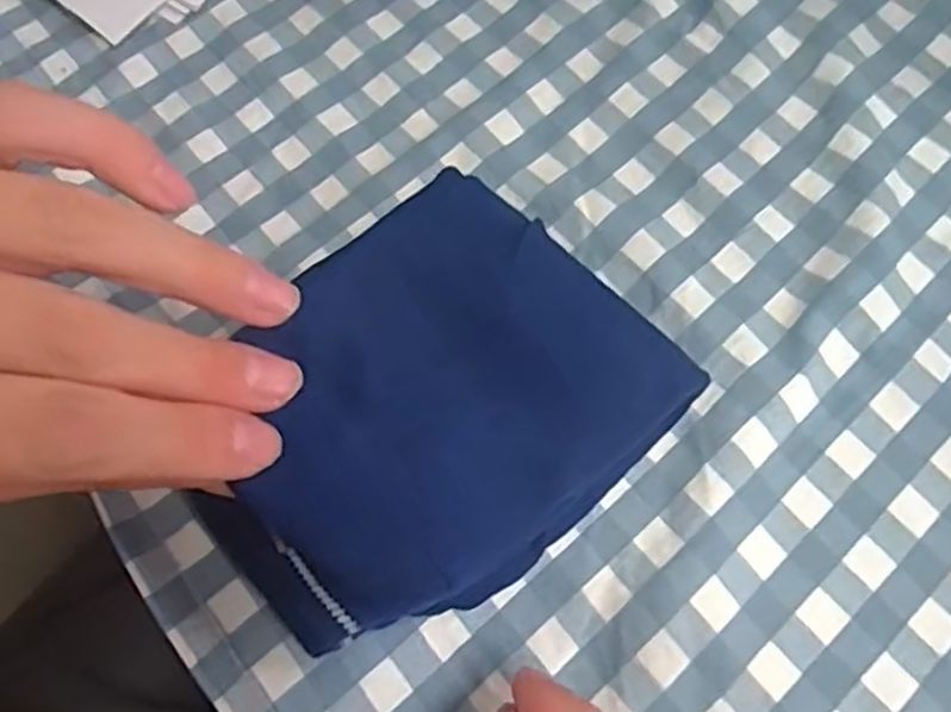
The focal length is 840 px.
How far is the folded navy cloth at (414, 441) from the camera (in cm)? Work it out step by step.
Edge pixels: (583, 263), (256, 589)
True size ≈ 11.4 cm
Size in the image = √((583 − 256)² + (589 − 263)²) = 462 px
Depth = focal length × true size / size in the image = 840 × 11.4 / 462 = 20.7 cm
